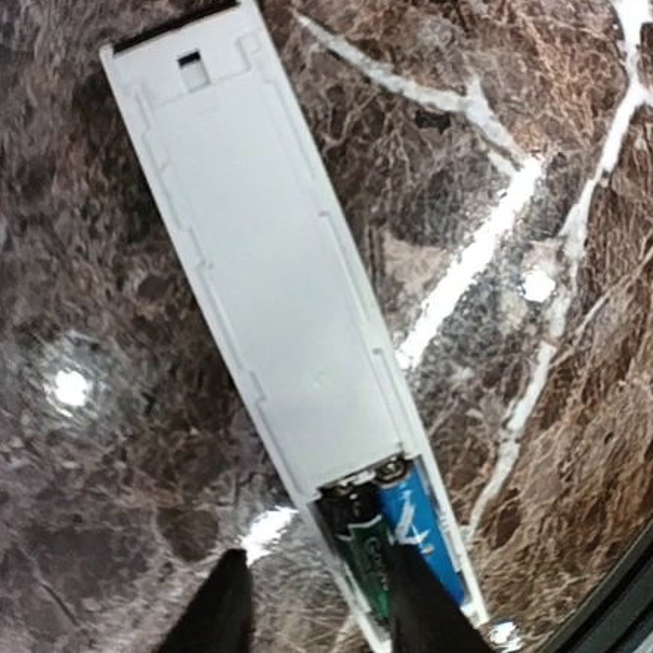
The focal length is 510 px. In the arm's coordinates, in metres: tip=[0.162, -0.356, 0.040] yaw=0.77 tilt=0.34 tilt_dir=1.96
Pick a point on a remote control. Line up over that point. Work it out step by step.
Remote control: pixel (272, 284)
Spot straight below the gripper: (318, 556)
Gap right in the picture ~ -0.007 m
Gap up in the picture ~ 0.057 m
Picture right, in the arm's axes = (cos(yaw), sin(yaw)) = (cos(0.77), sin(0.77)) = (0.718, 0.696)
Picture up, in the arm's axes = (-sin(yaw), cos(yaw)) = (-0.696, 0.718)
Move = gap right * picture right + gap up * picture up = -0.007 * (0.718, 0.696) + 0.057 * (-0.696, 0.718) = (-0.045, 0.036) m
New position = tip + move = (0.162, -0.356) + (-0.045, 0.036) = (0.117, -0.320) m
Distance to move = sqrt((-0.045)**2 + 0.036**2) = 0.058 m
Lined up already (within 0.02 m)? 0.058 >= 0.02, so no
